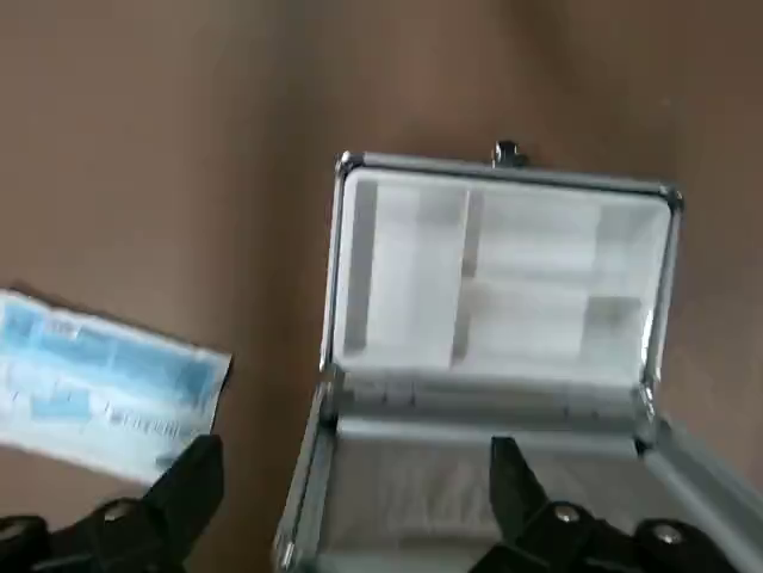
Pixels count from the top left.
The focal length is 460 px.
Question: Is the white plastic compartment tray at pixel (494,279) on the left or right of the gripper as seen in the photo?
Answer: Right

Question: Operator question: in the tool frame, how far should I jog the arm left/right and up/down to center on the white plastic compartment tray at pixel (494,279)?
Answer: Right 88mm, up 36mm

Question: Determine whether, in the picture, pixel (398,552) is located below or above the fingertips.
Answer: Below

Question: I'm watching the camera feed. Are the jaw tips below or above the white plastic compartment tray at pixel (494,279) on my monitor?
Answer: Below

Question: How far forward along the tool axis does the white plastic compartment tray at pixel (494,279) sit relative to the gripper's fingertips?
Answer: 200mm

